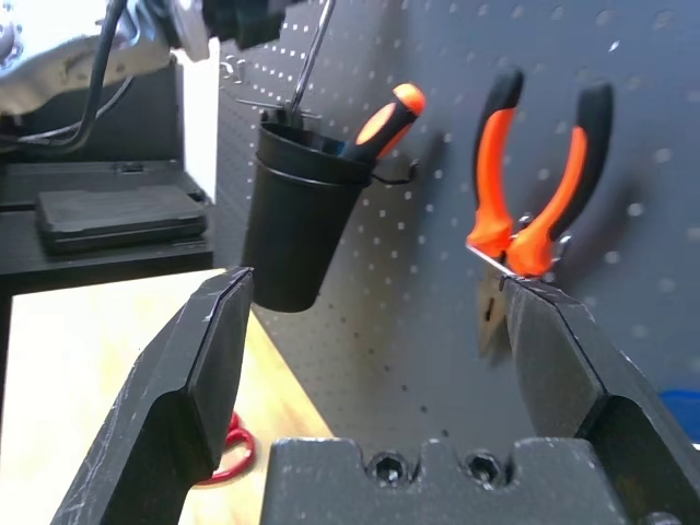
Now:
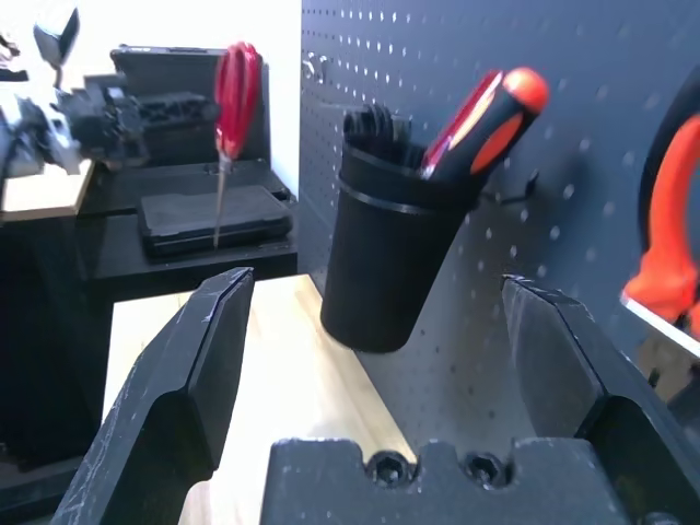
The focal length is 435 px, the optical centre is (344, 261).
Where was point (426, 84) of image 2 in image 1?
[331, 88]
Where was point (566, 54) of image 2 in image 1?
[433, 69]
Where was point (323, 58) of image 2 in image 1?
[241, 60]
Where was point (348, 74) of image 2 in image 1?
[264, 77]
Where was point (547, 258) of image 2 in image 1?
[424, 230]
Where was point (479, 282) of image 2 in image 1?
[374, 255]
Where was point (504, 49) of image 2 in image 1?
[391, 63]
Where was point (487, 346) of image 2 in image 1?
[381, 308]
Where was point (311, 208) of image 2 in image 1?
[227, 203]
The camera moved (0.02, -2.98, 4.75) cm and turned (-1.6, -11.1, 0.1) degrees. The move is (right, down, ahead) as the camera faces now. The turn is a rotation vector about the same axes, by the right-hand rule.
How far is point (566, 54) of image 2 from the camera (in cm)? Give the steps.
Match in image 1: (433, 69)
Lens distortion: small
Corrected for the turn = (433, 69) rotated by (1.6, 11.1, -0.1) degrees = (527, 42)
Parallax in x = 527 - 566 = -39 px
Pixels from centre = 527 - 344 = 183 px
Depth = (focal length × move right - pixels from centre × move ahead) / parallax = (435 × 0.02 - 183 × 4.75) / (-39) = (8.7 - 869.25) / (-39) = -860.55 / (-39) = 22.1 cm
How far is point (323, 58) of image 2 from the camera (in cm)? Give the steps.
Match in image 1: (241, 60)
Lens distortion: small
Corrected for the turn = (241, 60) rotated by (1.6, 11.1, -0.1) degrees = (326, 51)
Parallax in y = 51 - 58 = -7 px, too small to triangulate
Estimated depth ≈ 52.8 cm
